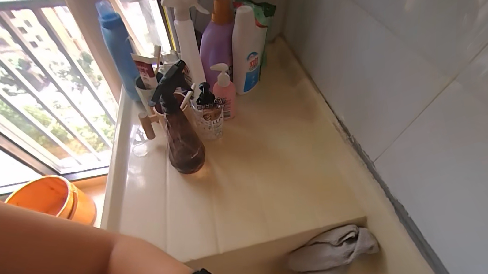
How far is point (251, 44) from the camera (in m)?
0.575
